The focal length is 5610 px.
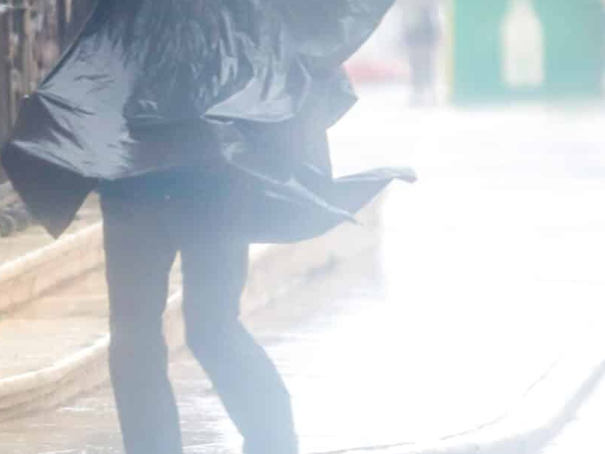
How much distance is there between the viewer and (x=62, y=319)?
20434 millimetres

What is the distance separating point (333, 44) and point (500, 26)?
6024cm

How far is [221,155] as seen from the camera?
13.3 metres

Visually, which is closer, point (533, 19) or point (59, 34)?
point (59, 34)

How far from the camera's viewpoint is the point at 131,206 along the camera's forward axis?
1359 cm

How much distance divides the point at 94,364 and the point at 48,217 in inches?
201

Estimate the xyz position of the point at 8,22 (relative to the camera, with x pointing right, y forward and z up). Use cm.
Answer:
(-126, 2405, 88)

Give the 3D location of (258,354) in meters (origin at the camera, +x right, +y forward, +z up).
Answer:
(-0.11, 14.02, -0.32)

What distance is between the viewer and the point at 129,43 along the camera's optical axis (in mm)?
13905

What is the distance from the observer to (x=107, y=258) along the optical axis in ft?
44.8

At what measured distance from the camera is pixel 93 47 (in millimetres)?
13951

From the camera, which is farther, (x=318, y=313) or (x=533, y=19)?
(x=533, y=19)

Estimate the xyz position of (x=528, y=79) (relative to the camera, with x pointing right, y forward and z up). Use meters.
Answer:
(2.97, 73.78, 1.94)

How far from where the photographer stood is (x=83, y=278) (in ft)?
75.2

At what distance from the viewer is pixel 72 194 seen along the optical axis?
1362 cm

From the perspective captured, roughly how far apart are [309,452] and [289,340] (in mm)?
5798

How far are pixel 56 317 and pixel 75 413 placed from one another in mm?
2716

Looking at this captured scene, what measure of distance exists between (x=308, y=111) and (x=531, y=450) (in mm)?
3506

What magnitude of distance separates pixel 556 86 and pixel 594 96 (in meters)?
0.54

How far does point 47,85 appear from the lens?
13.7m
